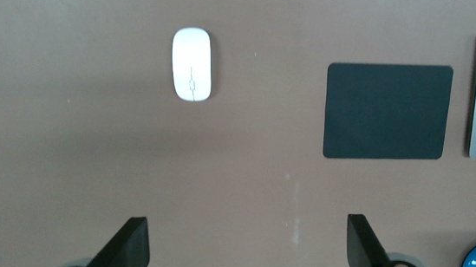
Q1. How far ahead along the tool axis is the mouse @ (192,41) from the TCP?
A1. 35.5 centimetres from the fingertips.

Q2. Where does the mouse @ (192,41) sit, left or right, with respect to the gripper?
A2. Pretty sure it's left.

